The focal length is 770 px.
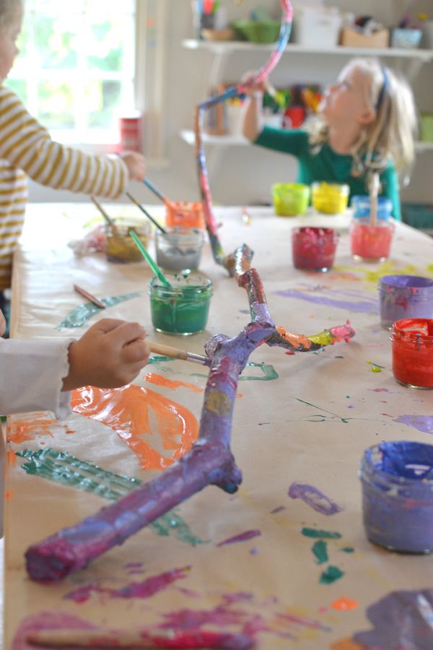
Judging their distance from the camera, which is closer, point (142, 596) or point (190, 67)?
point (142, 596)

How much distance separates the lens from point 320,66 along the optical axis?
3754 mm

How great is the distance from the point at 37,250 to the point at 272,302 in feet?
2.02

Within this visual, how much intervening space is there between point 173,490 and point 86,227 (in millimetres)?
1393

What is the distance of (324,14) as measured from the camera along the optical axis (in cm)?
343

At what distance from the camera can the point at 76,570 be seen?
64cm

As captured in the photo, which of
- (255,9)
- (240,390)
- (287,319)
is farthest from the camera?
(255,9)

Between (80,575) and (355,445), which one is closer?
(80,575)

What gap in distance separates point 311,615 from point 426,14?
147 inches

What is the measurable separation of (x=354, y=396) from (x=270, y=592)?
442 mm

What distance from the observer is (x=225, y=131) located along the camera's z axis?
3516 millimetres

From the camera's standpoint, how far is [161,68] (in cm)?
365

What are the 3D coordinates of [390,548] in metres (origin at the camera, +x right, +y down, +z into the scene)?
(0.16, 0.20, 0.70)

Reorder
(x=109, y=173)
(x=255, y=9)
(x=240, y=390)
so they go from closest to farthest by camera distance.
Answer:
(x=240, y=390) < (x=109, y=173) < (x=255, y=9)

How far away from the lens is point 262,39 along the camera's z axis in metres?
3.38

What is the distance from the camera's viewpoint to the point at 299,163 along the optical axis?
2.86 metres

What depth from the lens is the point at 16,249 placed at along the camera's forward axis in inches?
69.9

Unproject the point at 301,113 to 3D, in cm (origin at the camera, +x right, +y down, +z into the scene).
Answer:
(40, -99, 360)

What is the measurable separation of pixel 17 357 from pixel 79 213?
1.38 metres

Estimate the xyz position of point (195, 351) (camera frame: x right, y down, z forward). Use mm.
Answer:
(-33, 40, 1186)

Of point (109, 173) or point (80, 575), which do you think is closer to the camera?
point (80, 575)

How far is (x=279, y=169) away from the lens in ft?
12.8

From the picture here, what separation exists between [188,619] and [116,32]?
343cm
